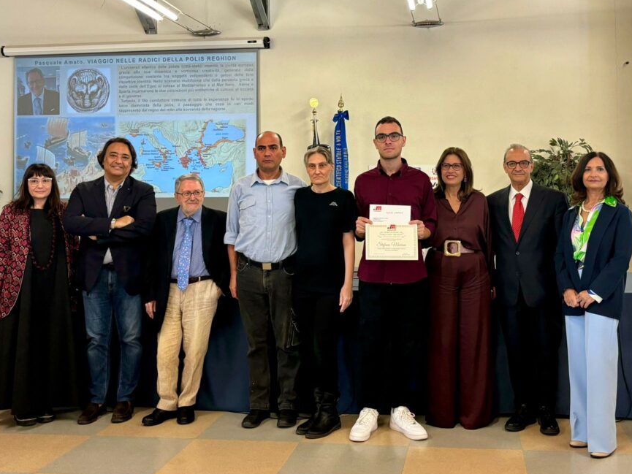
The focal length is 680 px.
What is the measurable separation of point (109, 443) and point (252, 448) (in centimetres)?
72

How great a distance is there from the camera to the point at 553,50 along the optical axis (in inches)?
281

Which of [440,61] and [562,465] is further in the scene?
[440,61]

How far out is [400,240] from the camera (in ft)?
11.2

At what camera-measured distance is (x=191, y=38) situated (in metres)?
7.67

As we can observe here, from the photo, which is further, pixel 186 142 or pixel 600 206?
pixel 186 142

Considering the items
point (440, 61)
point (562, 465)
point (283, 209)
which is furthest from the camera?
point (440, 61)

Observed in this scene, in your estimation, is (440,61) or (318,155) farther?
(440,61)

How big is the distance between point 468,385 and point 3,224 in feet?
8.69

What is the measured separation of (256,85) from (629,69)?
3911 mm

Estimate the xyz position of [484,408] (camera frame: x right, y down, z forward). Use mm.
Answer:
(878, 893, 3569)

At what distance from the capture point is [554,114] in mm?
7136

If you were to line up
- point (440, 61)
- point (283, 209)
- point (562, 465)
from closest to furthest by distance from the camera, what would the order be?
point (562, 465), point (283, 209), point (440, 61)

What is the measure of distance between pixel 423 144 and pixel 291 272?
4.20 m

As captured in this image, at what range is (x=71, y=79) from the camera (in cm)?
783

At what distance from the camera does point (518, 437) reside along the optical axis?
3406 mm

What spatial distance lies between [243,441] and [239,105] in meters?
4.91

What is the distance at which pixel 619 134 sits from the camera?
7015 millimetres

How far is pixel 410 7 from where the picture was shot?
6534mm

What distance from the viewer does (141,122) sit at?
25.4 feet

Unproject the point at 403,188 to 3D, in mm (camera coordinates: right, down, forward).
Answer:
(452, -249, 3505)

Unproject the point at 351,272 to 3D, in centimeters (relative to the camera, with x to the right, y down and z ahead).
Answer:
(18, 18, 349)

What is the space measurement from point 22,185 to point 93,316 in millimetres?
843
